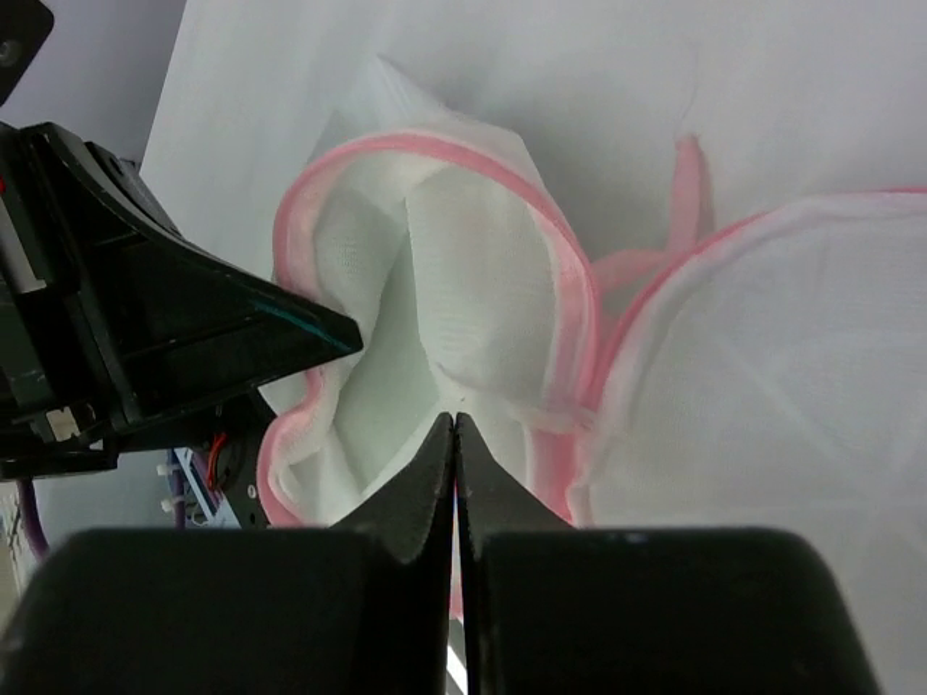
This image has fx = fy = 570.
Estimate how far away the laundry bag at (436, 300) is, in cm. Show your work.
Real span ≈ 11.2 cm
Edges: (293, 291), (596, 312)
Apparent span = √((596 - 293)² + (312 - 291)²) = 304 px
Distance from the camera = focal length × real span / apparent span = 570 × 11.2 / 304 = 21.0 cm
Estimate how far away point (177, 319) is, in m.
0.19
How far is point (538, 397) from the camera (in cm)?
19.9
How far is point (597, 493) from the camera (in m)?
0.20
